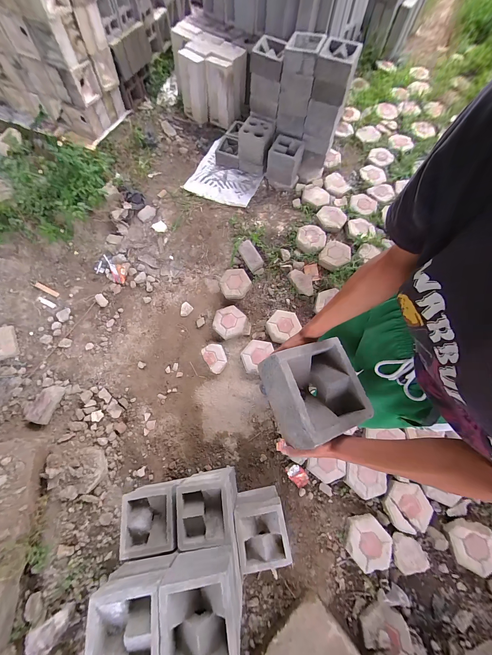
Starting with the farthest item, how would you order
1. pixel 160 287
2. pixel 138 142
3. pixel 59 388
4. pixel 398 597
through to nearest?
pixel 138 142 → pixel 160 287 → pixel 59 388 → pixel 398 597

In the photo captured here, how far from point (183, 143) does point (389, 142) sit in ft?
5.505

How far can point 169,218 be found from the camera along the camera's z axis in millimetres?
1751

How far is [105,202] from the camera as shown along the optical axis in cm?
164.0

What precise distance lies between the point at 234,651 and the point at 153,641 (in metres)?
0.223

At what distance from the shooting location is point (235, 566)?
0.785 m

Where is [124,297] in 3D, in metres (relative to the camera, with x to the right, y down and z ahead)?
(-0.826, -0.201, 1.643)

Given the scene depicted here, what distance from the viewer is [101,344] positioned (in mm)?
1526

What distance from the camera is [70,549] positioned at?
1.135 metres

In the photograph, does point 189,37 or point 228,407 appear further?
point 189,37

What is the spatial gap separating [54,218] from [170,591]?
1.989 m

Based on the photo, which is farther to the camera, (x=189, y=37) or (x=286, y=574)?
(x=189, y=37)

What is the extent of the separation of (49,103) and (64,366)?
1.776m

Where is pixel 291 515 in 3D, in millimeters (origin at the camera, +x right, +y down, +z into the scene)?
(227, 935, 1200)

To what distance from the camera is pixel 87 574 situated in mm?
1112

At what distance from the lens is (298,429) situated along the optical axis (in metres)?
0.492

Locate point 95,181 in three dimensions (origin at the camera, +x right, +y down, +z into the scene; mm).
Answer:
(-982, -958, 1577)

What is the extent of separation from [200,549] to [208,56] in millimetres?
2868

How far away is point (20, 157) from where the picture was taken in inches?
55.78

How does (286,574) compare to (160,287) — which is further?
(160,287)

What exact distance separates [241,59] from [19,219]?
1840mm

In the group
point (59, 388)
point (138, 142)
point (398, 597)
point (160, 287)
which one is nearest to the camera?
point (398, 597)

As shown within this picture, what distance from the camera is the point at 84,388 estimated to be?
4.665ft
